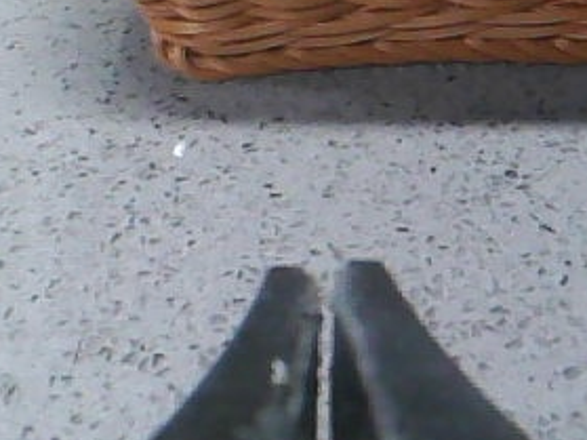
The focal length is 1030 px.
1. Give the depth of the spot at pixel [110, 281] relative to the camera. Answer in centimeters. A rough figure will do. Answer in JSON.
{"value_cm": 19}
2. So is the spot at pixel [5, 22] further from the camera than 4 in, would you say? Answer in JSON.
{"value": true}
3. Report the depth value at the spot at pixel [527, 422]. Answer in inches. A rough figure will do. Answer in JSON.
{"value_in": 7}
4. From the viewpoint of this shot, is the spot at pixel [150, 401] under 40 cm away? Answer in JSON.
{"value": true}
